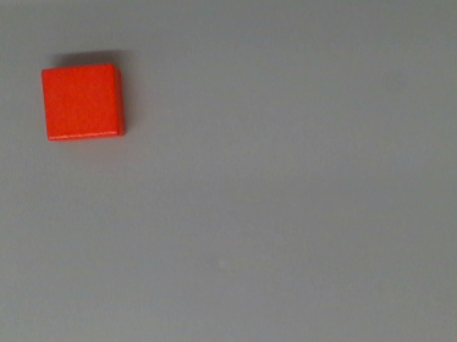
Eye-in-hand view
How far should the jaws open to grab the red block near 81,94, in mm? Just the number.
46
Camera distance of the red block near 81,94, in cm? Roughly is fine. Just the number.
46
